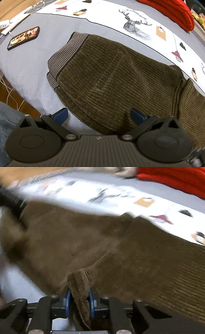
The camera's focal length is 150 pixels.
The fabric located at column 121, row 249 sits 25.4 cm from the camera.
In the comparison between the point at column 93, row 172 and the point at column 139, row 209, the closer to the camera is the point at column 139, row 209.
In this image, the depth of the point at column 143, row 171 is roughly 90.2 cm.
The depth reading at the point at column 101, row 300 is 9.9 cm.
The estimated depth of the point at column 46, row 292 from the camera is 21.4 cm.
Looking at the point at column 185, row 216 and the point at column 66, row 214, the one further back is the point at column 185, row 216.
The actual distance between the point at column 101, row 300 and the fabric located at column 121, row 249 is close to 16.3 cm.
